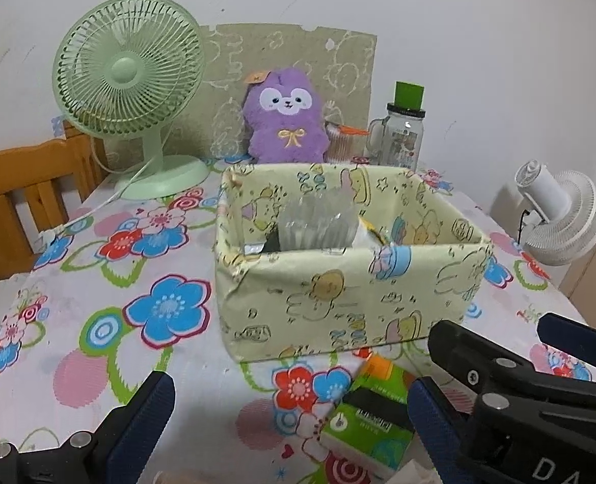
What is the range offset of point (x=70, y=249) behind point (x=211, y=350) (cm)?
Just about 11.0 cm.
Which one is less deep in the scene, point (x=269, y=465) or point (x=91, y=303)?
It looks like point (x=269, y=465) is nearer.
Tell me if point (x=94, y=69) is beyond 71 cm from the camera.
No
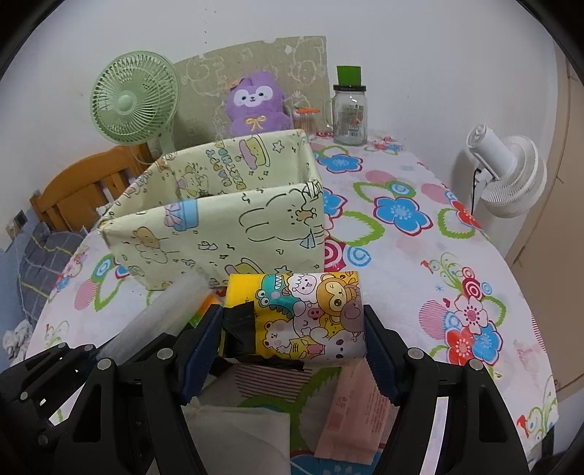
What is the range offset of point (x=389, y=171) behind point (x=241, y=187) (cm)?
Just about 6.8 cm.
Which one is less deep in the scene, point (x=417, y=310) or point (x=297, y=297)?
It looks like point (x=297, y=297) is nearer.
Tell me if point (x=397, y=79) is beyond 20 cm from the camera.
Yes
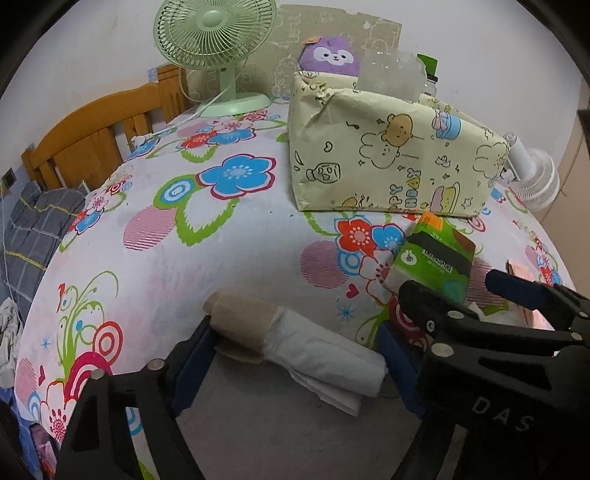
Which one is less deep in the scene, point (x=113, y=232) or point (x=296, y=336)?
It looks like point (x=296, y=336) is nearer.
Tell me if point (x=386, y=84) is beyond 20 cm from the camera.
No
